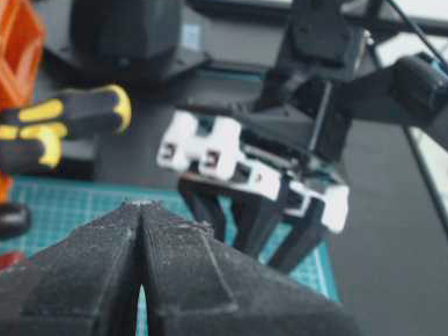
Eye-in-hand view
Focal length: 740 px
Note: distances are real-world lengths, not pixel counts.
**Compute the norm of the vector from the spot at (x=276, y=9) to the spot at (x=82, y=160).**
418 millimetres

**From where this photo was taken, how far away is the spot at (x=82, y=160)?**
667 millimetres

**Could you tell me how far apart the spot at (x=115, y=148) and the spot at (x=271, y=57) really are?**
277 millimetres

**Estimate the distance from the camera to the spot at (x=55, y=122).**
426 millimetres

